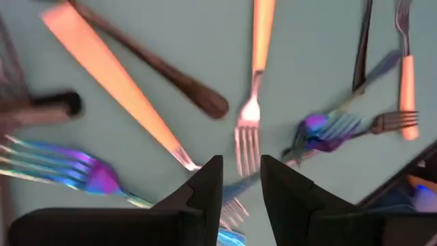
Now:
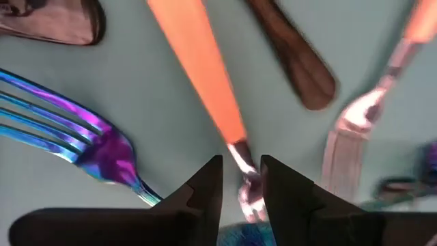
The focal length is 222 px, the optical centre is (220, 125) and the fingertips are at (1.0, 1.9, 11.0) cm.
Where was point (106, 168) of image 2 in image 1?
[99, 187]
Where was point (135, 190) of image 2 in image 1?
[124, 197]
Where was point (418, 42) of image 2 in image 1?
[259, 70]
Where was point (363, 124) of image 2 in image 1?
[252, 118]
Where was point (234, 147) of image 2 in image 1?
[176, 153]
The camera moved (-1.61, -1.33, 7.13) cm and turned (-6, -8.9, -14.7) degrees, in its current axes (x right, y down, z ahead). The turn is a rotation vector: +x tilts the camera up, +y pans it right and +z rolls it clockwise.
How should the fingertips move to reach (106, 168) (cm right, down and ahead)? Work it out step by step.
Match in image 1: (99, 187)
Lens distortion: small
With the camera's turn undone = (99, 187) rotated by (6, 8.9, 14.7) degrees = (134, 134)
Shift in y = 134 - 168 = -34 px
Pixels from centre = 134 - 125 = 9 px
Depth = (focal length * move down - pixels from centre * move ahead) / shift = (222 * (-1.33) - 9 * 7.13) / (-34) = (-295.26 - 64.17) / (-34) = -359.43 / (-34) = 10.6 cm
Right of the camera = (x - centre x) * depth / focal length = (106 - 220) * 10.6 / 222 = -5.4 cm
Down from the camera = (y - centre y) * depth / focal length = (168 - 125) * 10.6 / 222 = 2.1 cm
Offset = (right, down, depth) - fingertips = (-5.4, 2.1, 10.6) - (1.0, 1.9, 11.0) = (-6.4, 0.2, -0.4) cm
Would the fingertips close on that exact spot? no
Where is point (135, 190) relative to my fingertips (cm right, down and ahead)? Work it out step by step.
Match in image 1: (124, 197)
Lens distortion: small
With the camera's turn undone = (124, 197) rotated by (6, 8.9, 14.7) degrees = (153, 149)
Shift in y = 149 - 190 = -41 px
Pixels from centre = 149 - 125 = 24 px
Depth = (focal length * move down - pixels from centre * move ahead) / shift = (222 * (-1.33) - 24 * 7.13) / (-41) = (-295.26 - 171.12) / (-41) = -466.38 / (-41) = 11.4 cm
Right of the camera = (x - centre x) * depth / focal length = (135 - 220) * 11.4 / 222 = -4.4 cm
Down from the camera = (y - centre y) * depth / focal length = (190 - 125) * 11.4 / 222 = 3.3 cm
Offset = (right, down, depth) - fingertips = (-4.4, 3.3, 11.4) - (1.0, 1.9, 11.0) = (-5.4, 1.4, 0.4) cm
Would the fingertips close on that exact spot? no
